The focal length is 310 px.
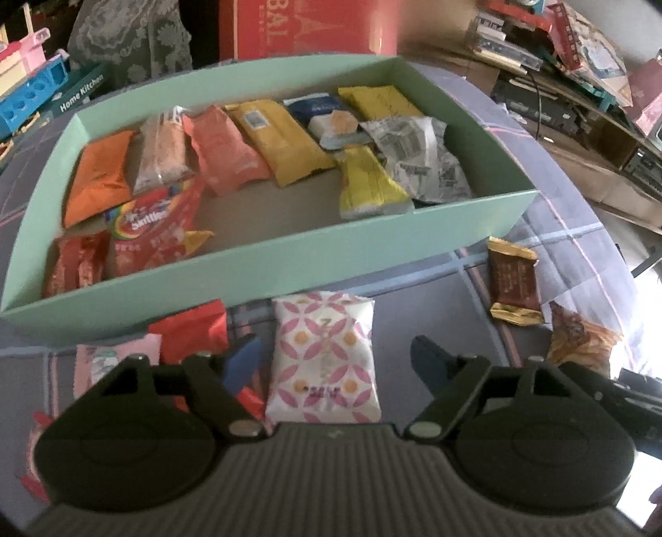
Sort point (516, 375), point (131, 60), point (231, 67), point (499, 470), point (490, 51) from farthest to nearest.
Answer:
point (131, 60) → point (490, 51) → point (231, 67) → point (516, 375) → point (499, 470)

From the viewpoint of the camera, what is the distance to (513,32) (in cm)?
58.1

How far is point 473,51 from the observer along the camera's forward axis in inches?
20.97

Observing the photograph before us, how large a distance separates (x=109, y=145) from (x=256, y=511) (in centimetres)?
33.0

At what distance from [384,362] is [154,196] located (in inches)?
7.78

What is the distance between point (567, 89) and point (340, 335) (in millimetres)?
915

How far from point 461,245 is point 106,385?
23.2 centimetres

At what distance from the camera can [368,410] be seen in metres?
0.157

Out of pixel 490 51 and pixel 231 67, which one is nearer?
pixel 231 67

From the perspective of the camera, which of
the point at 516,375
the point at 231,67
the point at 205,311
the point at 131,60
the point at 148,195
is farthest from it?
the point at 131,60

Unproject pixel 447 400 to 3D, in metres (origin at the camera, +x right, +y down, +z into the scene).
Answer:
(0.029, 0.035, 0.070)

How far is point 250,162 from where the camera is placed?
0.779ft

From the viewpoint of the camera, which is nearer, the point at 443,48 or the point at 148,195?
the point at 148,195

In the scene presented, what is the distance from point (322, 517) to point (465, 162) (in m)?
0.291

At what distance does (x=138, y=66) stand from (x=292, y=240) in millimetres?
975

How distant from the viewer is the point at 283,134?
0.842 ft

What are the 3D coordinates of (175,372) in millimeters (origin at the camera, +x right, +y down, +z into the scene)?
(-48, 33, 81)

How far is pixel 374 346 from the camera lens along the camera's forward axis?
18.1cm

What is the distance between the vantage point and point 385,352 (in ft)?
0.588

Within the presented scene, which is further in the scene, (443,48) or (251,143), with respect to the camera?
(443,48)

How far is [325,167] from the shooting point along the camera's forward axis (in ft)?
0.818

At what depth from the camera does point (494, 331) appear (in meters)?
0.190

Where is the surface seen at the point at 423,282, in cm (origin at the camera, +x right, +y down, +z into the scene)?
(6.3, 1.2, 20.8)
